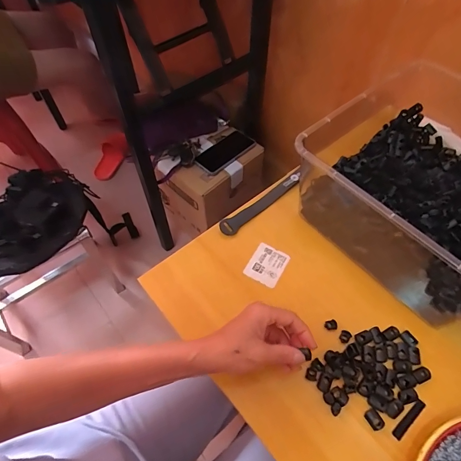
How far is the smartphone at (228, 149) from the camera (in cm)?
88.9
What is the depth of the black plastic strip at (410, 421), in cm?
37.7
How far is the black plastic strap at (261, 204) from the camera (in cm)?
53.2
